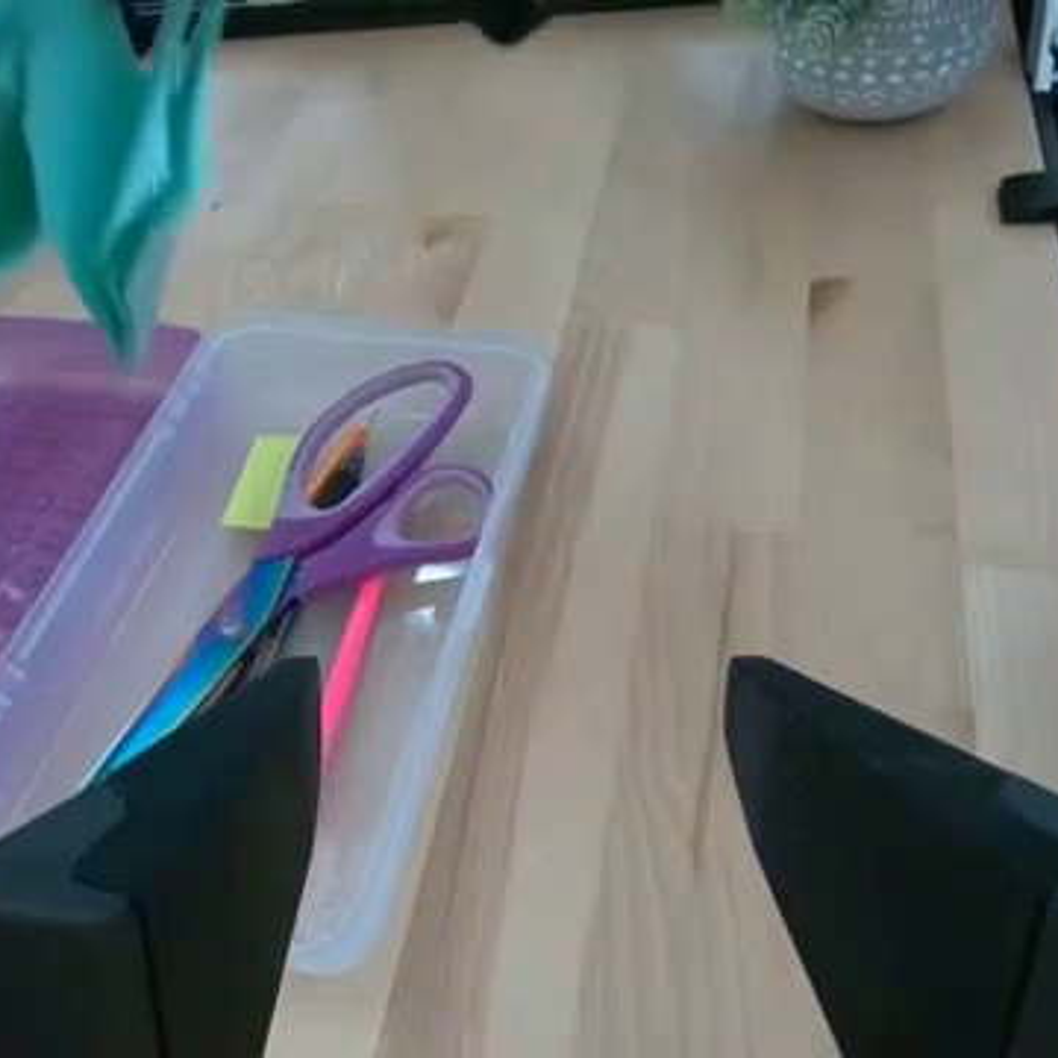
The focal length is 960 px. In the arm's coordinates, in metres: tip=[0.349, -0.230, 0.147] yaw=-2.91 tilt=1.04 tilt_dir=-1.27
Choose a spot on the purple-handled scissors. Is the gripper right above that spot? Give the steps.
Purple-handled scissors: at (380, 474)
Where the gripper would land: (572, 1025)
Gap right in the image ≈ -0.049 m
Gap up in the image ≈ 0.166 m
Image right, in the arm's axes = (cos(yaw), sin(yaw)) = (cos(-2.91), sin(-2.91)) = (-0.973, -0.230)
Image up, in the arm's axes = (-sin(yaw), cos(yaw)) = (0.230, -0.973)
Move = gap right × image right + gap up × image up = -0.049 × (-0.973, -0.230) + 0.166 × (0.230, -0.973) = (0.086, -0.150) m
Goal = tip + move = (0.349, -0.230) + (0.086, -0.150) = (0.435, -0.380) m
Length of the move = √(0.086² + (-0.150)²) = 0.173 m
Lined up (within 0.02 m)? 0.173 ≥ 0.02, so no
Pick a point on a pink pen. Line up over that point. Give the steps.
Pink pen: at (351, 648)
Where the gripper would land: (572, 1025)
Gap right in the image ≈ -0.059 m
Gap up in the image ≈ 0.110 m
Image right, in the arm's axes = (cos(yaw), sin(yaw)) = (cos(-2.91), sin(-2.91)) = (-0.973, -0.230)
Image up, in the arm's axes = (-sin(yaw), cos(yaw)) = (0.230, -0.973)
Move = gap right × image right + gap up × image up = -0.059 × (-0.973, -0.230) + 0.110 × (0.230, -0.973) = (0.083, -0.093) m
Goal = tip + move = (0.349, -0.230) + (0.083, -0.093) = (0.432, -0.323) m
Length of the move = √(0.083² + (-0.093)²) = 0.125 m
Lined up before moving (within 0.02 m)? 0.125 ≥ 0.02, so no
